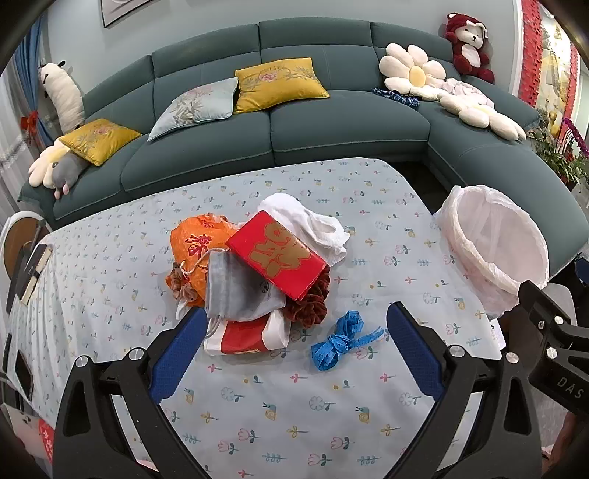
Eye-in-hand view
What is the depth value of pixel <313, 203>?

39.4 centimetres

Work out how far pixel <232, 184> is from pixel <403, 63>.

135.2 centimetres

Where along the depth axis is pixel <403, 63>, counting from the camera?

96.0 centimetres

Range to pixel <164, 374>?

6.5 centimetres

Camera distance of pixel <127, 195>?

82.7 centimetres

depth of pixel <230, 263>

23.1 centimetres

